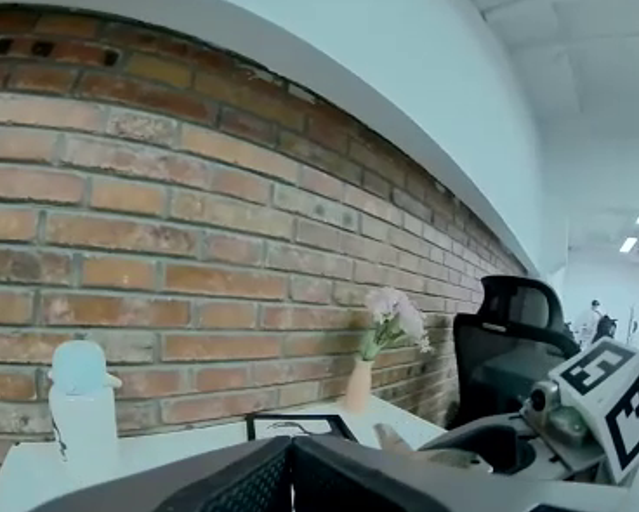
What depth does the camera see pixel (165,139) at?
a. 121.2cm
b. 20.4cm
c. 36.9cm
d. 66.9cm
c.
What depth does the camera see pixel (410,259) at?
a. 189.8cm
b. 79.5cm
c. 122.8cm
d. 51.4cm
b.
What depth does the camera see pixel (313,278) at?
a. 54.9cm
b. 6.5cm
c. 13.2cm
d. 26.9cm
a.
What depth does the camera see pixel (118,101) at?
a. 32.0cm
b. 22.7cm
a.
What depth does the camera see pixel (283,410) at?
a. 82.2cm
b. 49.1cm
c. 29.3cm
b.
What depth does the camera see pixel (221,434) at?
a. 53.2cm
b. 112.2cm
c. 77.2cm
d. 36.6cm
d.
